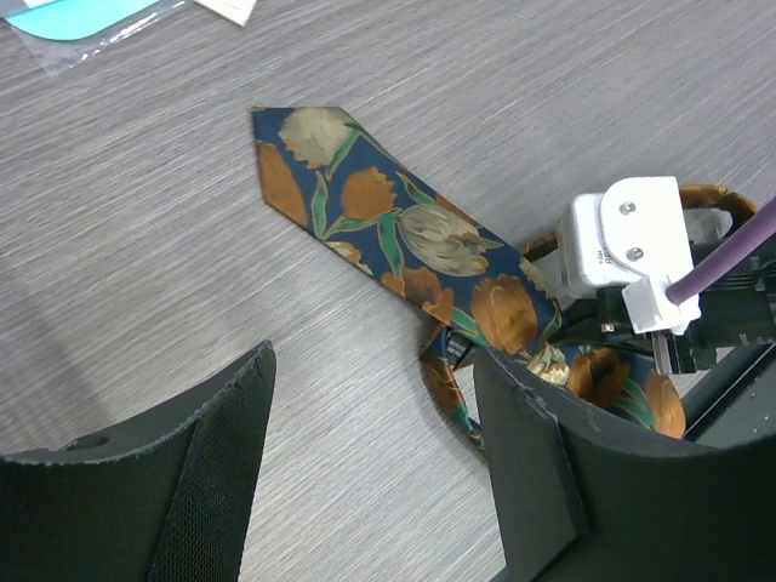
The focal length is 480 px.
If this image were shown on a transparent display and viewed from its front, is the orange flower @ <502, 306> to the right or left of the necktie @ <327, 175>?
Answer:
Right.
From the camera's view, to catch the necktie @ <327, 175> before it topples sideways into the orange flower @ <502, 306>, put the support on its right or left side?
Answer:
Right.
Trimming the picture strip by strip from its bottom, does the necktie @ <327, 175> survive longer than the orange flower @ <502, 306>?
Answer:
Yes.
